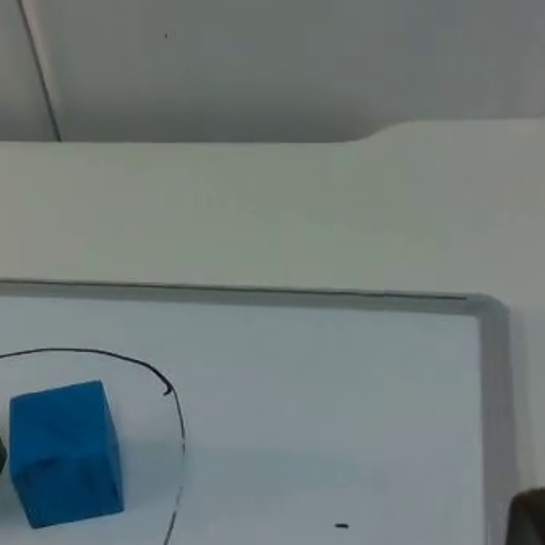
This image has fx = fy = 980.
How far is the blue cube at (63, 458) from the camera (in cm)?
51.2
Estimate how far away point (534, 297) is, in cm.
61.2
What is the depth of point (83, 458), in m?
0.486
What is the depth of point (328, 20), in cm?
72.3
